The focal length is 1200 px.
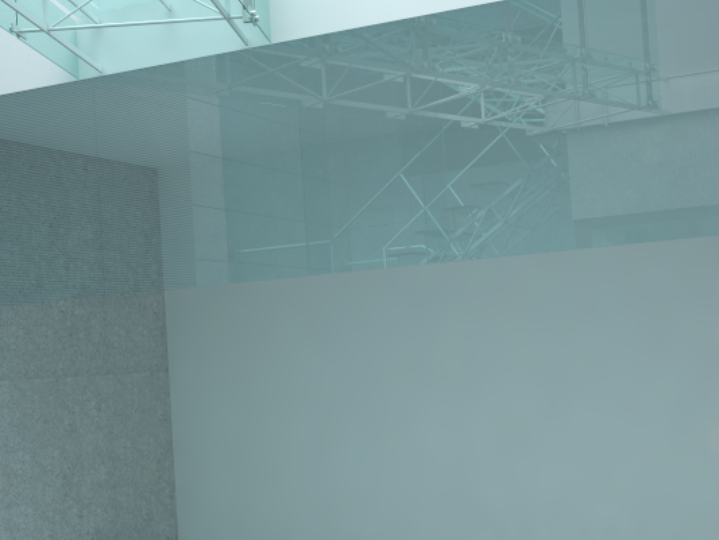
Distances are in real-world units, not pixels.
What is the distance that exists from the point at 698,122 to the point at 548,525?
3.39 m

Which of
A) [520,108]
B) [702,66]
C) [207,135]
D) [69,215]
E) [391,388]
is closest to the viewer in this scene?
[702,66]

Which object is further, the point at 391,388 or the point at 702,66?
the point at 391,388

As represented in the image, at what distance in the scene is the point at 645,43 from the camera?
4749 millimetres

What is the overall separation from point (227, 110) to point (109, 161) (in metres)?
0.71

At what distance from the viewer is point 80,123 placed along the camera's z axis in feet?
20.0

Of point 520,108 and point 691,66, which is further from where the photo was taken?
point 520,108

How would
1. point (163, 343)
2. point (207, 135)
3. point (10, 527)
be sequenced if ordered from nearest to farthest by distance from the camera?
point (207, 135) < point (10, 527) < point (163, 343)

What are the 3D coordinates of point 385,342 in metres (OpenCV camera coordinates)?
(0.17, 0.47, 7.83)

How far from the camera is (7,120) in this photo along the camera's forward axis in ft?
20.8

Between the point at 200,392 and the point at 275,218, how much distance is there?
3237 mm

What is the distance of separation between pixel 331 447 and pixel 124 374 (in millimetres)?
1482

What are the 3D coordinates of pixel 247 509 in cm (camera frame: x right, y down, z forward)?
(-77, 165, 828)

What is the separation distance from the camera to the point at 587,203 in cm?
483

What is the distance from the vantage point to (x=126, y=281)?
19.5 ft

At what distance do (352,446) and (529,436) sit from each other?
4.11 feet

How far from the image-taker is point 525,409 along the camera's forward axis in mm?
7339

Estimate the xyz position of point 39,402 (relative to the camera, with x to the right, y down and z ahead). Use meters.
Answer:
(-1.94, 0.82, 7.52)

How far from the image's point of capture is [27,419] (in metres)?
7.42

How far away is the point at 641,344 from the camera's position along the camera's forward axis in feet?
23.0

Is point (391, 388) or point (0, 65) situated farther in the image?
point (391, 388)

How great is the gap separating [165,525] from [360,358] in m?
1.89

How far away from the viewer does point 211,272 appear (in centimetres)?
570
